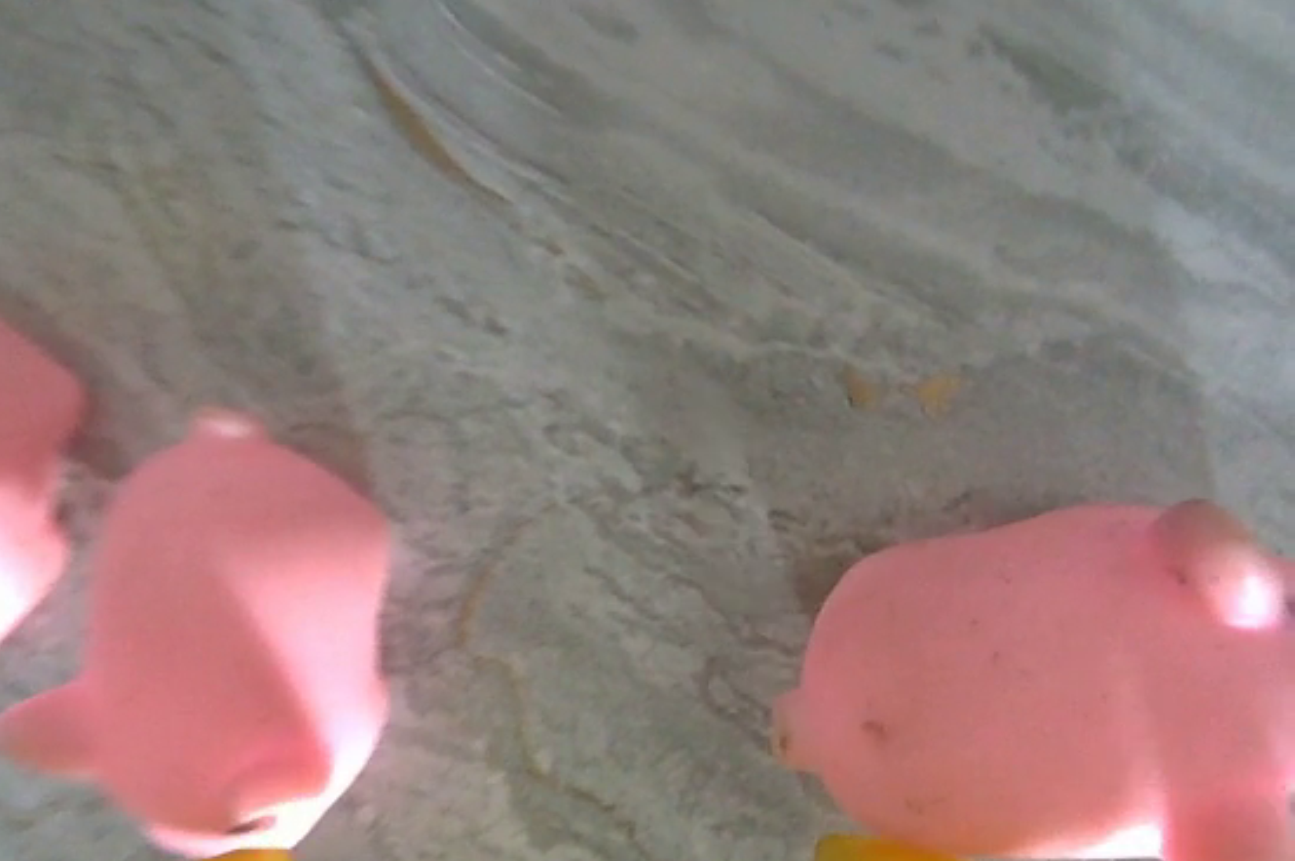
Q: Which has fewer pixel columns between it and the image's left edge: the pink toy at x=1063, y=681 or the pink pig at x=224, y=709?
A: The pink pig
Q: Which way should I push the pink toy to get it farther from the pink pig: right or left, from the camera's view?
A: Right
